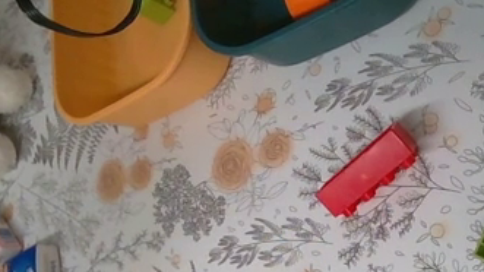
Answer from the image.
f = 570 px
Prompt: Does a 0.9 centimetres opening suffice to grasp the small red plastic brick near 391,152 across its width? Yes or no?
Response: no

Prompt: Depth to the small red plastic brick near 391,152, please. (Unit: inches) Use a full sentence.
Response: From the viewpoint of this photo, the small red plastic brick near 391,152 is 13.2 inches away.

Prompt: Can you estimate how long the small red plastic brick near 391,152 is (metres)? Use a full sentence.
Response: At its longest, the small red plastic brick near 391,152 measures roughly 0.066 metres.

